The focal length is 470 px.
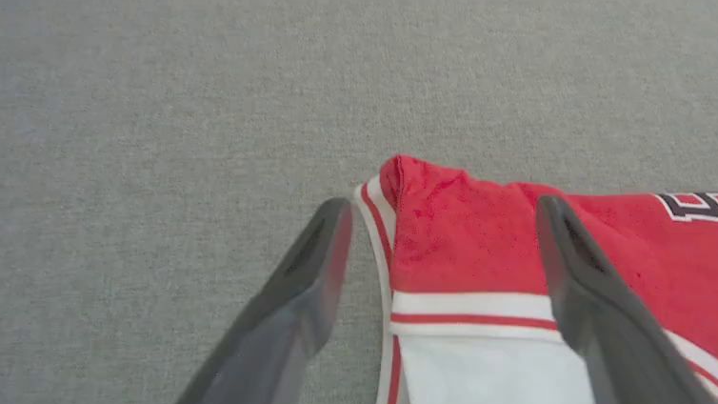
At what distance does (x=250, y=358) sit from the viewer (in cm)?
7.2

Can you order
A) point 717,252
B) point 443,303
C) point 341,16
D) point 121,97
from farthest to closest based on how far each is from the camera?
point 341,16
point 121,97
point 717,252
point 443,303

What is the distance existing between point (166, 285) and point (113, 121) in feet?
0.328

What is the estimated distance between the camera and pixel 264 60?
0.279 meters

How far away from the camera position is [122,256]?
225 millimetres

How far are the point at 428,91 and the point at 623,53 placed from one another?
142 mm

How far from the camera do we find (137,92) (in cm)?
27.0

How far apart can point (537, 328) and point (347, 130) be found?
0.456 ft

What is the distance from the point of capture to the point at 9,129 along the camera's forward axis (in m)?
0.261

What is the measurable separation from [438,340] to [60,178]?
0.198 m

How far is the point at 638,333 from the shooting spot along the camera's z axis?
0.224ft

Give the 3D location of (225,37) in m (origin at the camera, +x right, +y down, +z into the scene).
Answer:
(-0.080, -0.100, 0.289)

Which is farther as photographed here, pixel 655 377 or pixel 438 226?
pixel 438 226

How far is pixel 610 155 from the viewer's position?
0.244 m

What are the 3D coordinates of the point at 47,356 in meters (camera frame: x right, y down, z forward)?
(-0.126, 0.063, 0.207)

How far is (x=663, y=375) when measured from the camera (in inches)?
2.41

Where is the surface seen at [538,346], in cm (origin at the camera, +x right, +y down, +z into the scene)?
(7.5, 6.0, 18.8)

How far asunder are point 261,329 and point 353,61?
227 mm

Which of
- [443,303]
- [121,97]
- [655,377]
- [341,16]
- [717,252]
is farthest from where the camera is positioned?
[341,16]

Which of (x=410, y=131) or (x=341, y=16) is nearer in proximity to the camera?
(x=410, y=131)

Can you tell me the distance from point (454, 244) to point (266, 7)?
20.8cm

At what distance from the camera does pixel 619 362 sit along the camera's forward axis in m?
0.067

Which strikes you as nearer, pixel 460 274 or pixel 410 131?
pixel 460 274
